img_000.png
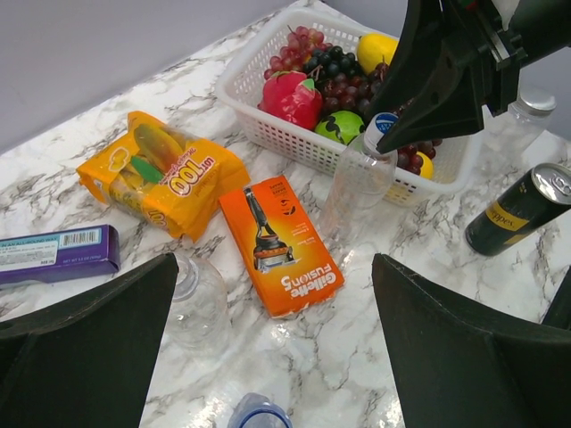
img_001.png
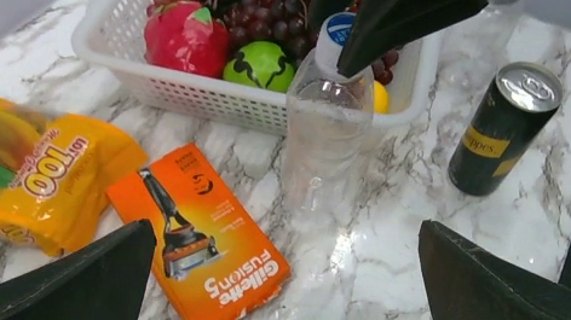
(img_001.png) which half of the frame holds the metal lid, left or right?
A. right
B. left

A.

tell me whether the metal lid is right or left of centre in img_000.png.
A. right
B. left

A.

